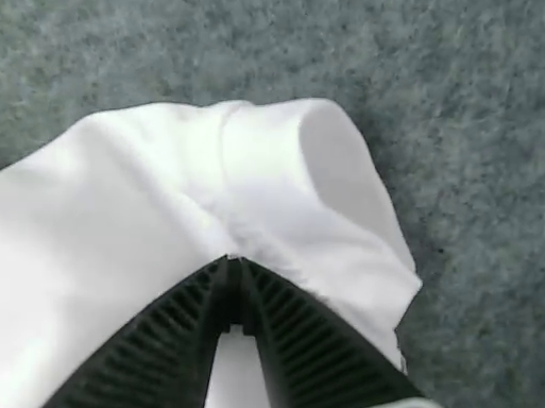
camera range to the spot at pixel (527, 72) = 107 mm
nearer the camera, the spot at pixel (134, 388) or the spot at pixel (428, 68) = the spot at pixel (134, 388)
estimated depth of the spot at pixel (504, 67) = 107 mm
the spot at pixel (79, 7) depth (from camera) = 111 mm
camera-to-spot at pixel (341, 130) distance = 110 mm
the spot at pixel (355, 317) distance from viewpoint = 113 mm
